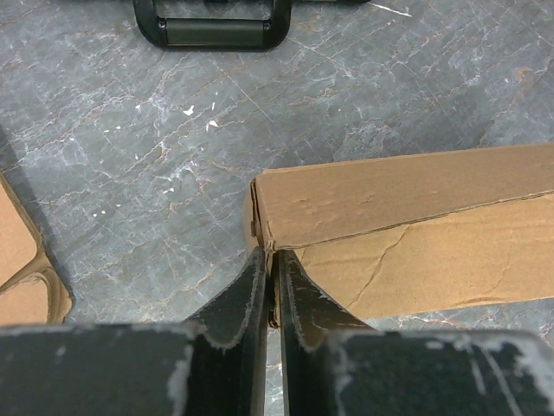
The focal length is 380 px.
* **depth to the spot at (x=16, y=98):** 33.1 centimeters.
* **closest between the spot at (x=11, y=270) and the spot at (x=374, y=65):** The spot at (x=11, y=270).
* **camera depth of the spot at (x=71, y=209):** 32.0 centimeters.
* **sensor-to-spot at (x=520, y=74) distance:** 39.8 centimeters.
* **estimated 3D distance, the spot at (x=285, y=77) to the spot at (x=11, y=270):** 28.6 centimeters.
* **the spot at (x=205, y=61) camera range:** 35.8 centimeters.
